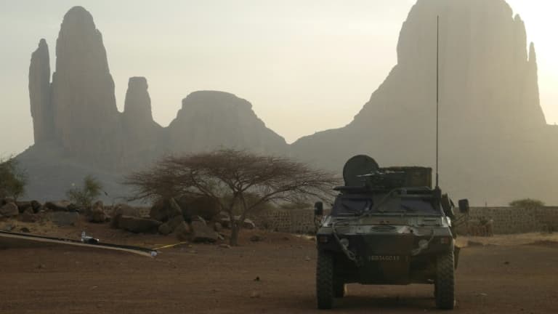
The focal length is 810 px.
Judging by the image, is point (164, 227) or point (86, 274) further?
point (164, 227)

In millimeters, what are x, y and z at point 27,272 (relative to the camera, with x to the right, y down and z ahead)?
(-6091, 2812, 19688)

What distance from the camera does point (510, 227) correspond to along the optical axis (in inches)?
2119

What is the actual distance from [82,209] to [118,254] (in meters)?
16.2

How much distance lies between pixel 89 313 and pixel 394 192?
514 centimetres

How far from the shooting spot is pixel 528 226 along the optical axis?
54125 millimetres

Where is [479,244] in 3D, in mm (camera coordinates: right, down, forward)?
(8673, 3793, 35156)

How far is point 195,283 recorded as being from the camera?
16.5 meters

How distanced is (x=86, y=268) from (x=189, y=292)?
7.26m

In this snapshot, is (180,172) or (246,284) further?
(180,172)

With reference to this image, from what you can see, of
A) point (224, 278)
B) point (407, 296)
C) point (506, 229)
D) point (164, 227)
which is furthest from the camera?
point (506, 229)

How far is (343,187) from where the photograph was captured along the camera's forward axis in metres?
13.4

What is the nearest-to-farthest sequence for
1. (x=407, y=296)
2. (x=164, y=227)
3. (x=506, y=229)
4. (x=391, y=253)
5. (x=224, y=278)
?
(x=391, y=253), (x=407, y=296), (x=224, y=278), (x=164, y=227), (x=506, y=229)

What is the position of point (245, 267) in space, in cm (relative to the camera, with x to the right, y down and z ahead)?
(-92, 307, 2259)

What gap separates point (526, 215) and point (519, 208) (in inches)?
26.3

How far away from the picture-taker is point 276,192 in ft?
121

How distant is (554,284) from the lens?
649 inches

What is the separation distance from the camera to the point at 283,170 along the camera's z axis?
3753 cm

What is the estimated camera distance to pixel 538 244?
3369cm

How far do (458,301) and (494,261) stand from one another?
41.5 feet

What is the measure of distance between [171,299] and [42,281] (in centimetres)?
482

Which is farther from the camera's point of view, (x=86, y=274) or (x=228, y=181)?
(x=228, y=181)

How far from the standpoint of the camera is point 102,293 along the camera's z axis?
14031 mm
